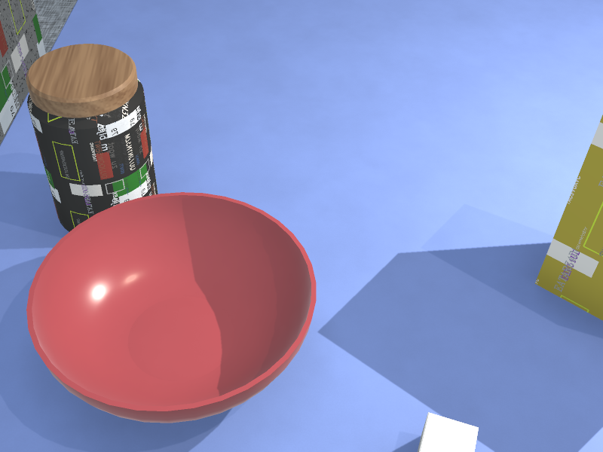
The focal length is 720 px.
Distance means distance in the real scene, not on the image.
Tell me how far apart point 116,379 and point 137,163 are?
0.492 ft

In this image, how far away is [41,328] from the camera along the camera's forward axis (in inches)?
16.65

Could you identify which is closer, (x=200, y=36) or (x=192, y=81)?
(x=192, y=81)

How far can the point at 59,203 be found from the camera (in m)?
0.513

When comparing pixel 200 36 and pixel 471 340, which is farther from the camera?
pixel 200 36

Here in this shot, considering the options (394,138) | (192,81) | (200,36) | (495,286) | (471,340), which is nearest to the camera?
(471,340)

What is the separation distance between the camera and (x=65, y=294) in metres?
0.458

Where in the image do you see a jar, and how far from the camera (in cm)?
(90, 129), 45.8 cm

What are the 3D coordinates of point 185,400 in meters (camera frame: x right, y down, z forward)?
(-0.070, 0.105, 0.431)

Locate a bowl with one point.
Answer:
(172,306)

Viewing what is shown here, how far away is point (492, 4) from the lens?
0.829m

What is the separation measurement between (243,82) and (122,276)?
0.275 m

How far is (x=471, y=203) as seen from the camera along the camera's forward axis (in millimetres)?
580

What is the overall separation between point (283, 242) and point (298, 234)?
71 mm

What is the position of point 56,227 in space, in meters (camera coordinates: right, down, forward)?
(-0.186, 0.001, 0.542)

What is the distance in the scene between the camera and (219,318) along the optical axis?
481mm

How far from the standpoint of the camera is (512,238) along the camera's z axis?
55.2 centimetres

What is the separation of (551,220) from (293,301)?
0.773 ft

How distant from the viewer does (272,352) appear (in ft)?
1.467
